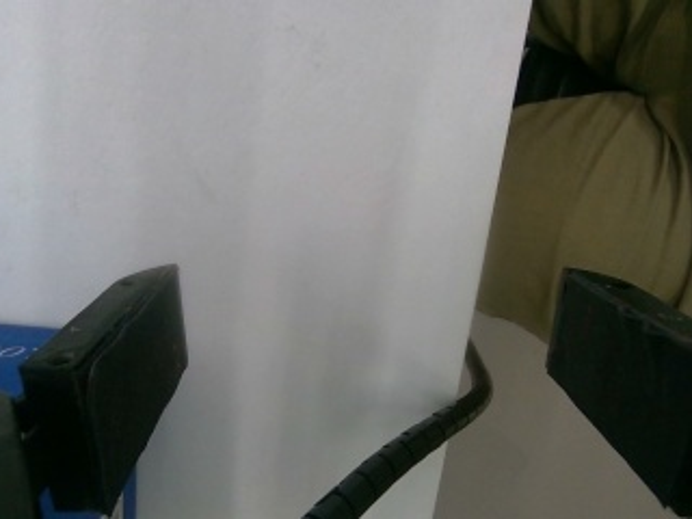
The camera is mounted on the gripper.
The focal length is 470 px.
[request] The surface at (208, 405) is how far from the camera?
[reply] Approximately 7.8 inches.
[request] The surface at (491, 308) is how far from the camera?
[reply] Approximately 14.1 inches.
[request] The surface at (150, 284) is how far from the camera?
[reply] Approximately 3.5 inches.
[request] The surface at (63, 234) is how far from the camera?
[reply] Approximately 7.1 inches.
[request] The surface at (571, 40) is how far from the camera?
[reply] Approximately 13.7 inches.
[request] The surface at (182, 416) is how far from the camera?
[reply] Approximately 7.8 inches.
